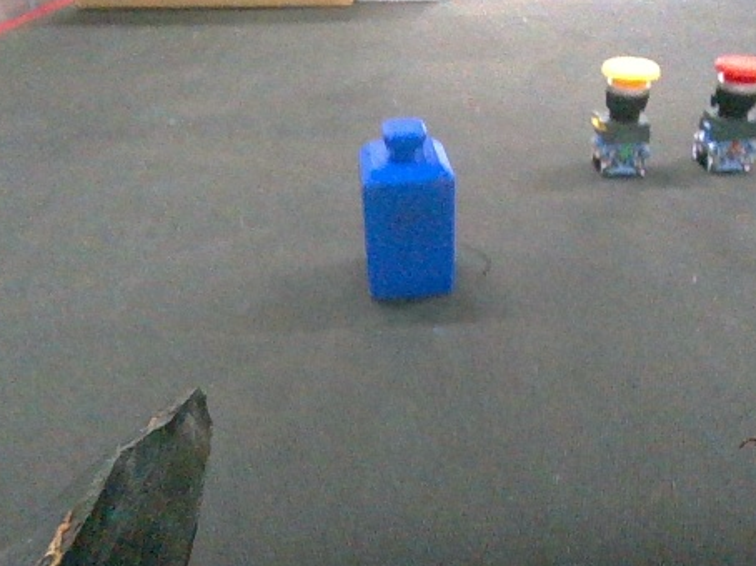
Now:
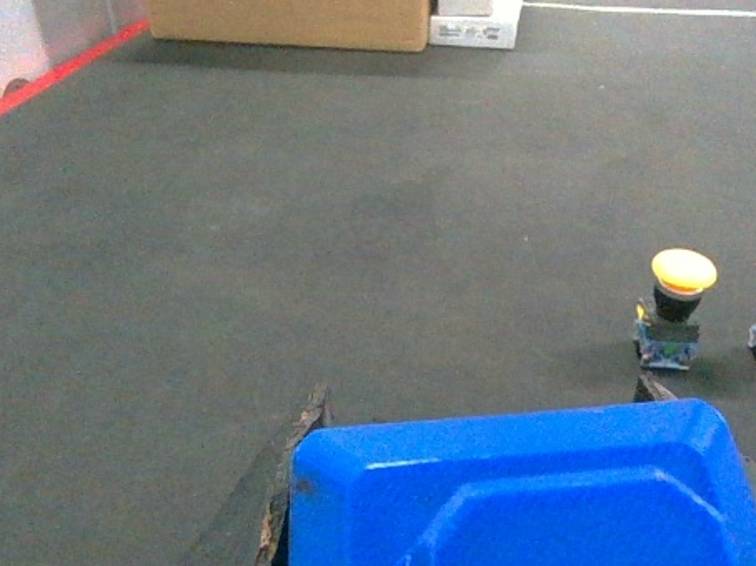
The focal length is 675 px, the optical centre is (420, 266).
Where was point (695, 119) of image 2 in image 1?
[614, 34]
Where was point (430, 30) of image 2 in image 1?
out of view
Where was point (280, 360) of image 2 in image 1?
[259, 196]
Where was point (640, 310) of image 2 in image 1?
[595, 122]
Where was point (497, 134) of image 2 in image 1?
[434, 51]
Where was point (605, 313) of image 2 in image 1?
[561, 147]
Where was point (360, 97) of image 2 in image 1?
[297, 35]
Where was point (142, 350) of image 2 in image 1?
[116, 201]
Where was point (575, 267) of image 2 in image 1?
[527, 122]
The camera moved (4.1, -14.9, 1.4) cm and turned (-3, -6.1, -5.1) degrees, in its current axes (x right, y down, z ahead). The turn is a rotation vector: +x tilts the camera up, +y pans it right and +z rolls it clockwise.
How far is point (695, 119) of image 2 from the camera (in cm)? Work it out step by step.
Match in image 1: (614, 34)
Lens distortion: small
Without the rotation = (614, 34) rotated by (3, 6.1, 5.1) degrees = (722, 6)
Shift in y = 6 - 119 = -113 px
Pixels from centre = 6 - 266 = -260 px
Depth = (focal length * move down - pixels from centre * move ahead) / shift = (675 * (-14.9) - (-260) * 1.4) / (-113) = (-10057.5 - (-364)) / (-113) = -9693.5 / (-113) = 85.8 cm
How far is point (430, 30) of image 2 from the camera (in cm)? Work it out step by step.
Match in image 1: out of view, so can't triangulate
Estimated depth ~ 108.6 cm
